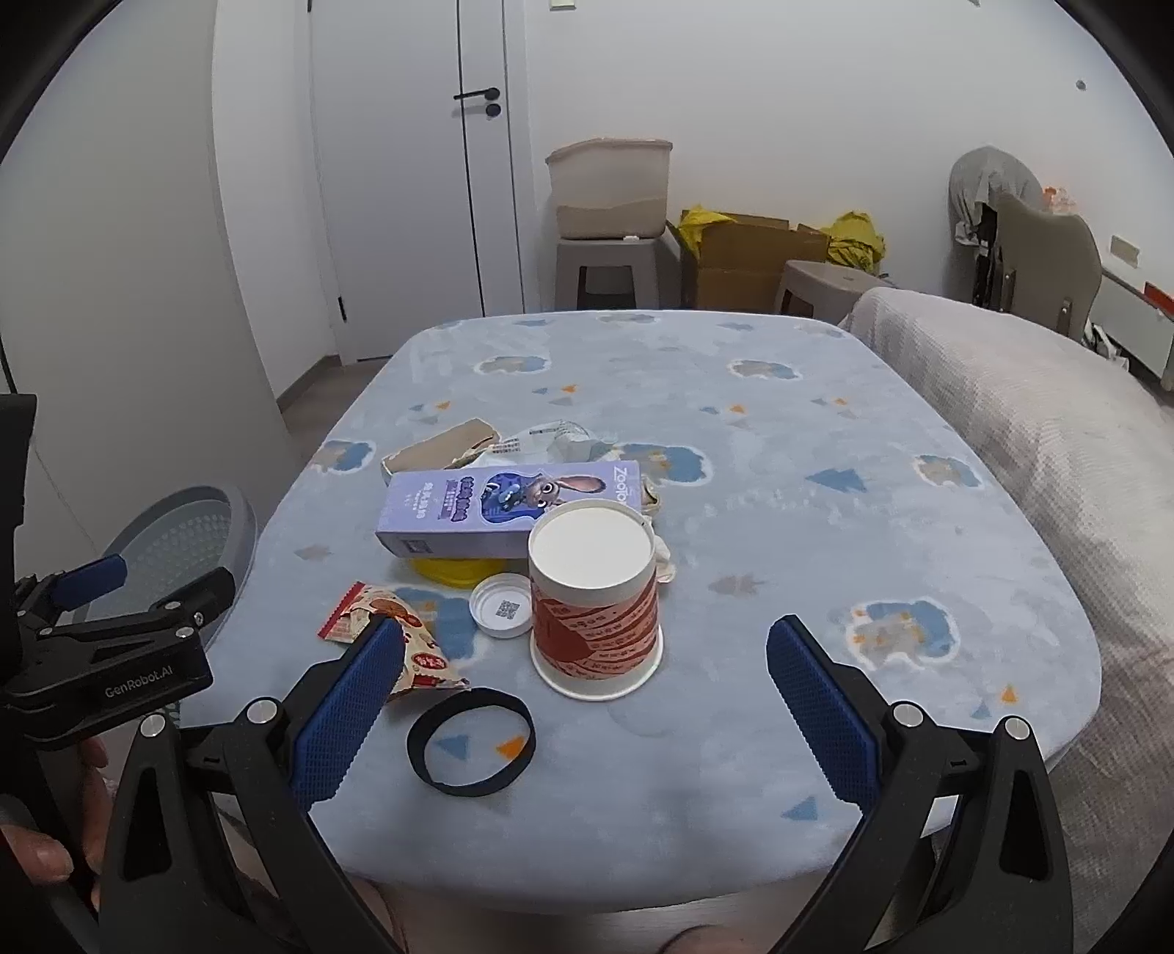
Imagine sliding the red paper cup at (596, 643) to where the yellow lid at (462, 574) is: how far left/right, up/down and forward/back does it go, by the camera's axes? Answer in centimeters.
Answer:
left 7.9 / up 1.4 / forward 7.7
Does the red paper cup span more than 10 cm in width? (yes/no)
Answer:
No.
how far and which way, in camera directions (left/right, up/down, forward/back), is the yellow lid at (462, 574) from the white cap at (499, 604)? Answer in centimeters.
Answer:
left 2.4 / up 1.6 / forward 0.7
